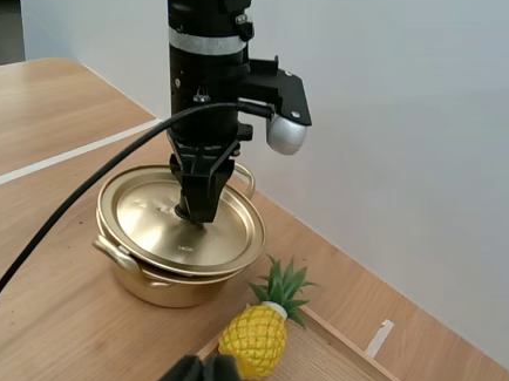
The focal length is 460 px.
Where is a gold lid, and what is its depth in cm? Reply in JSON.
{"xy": [140, 198], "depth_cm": 46.7}
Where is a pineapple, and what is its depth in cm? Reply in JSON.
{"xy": [253, 338], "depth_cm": 39.8}
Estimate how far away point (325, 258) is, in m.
0.602
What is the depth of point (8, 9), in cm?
194.9
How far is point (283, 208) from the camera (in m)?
0.645
